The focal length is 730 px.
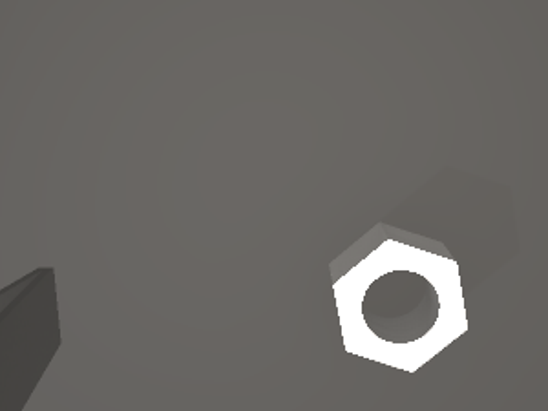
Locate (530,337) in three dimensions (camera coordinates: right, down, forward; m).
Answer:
(0.088, 0.045, 0.254)

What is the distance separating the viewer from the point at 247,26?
229 mm

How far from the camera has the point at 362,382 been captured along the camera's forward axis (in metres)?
0.259

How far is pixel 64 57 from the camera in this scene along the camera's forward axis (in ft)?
0.759

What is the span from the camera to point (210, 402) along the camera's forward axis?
0.261 metres

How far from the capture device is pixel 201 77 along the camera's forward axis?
0.233 metres

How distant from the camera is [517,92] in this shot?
233mm

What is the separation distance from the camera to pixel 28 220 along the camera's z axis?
245 mm

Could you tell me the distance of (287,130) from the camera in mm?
237
